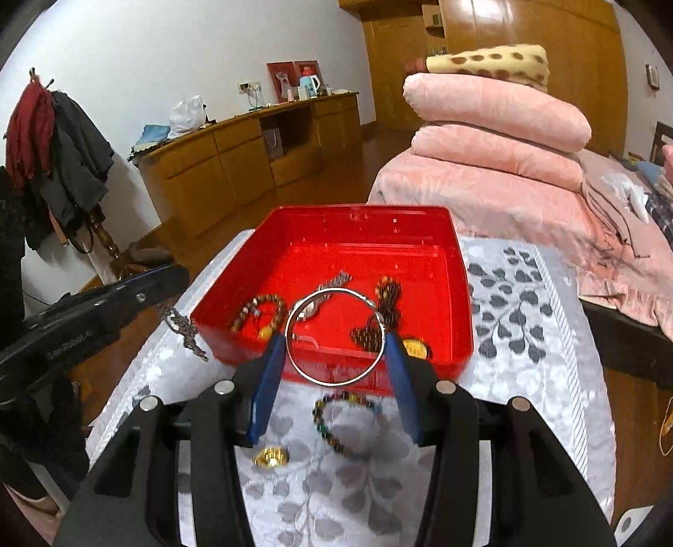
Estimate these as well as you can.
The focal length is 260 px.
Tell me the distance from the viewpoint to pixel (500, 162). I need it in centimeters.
66.4 centimeters
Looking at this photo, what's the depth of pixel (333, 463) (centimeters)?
17.0 centimeters
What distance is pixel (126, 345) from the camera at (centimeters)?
101.0 centimeters
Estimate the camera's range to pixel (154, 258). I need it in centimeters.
134.3 centimeters
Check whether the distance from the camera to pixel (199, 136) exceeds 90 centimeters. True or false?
True
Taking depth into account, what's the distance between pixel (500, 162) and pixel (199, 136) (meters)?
1.514 meters
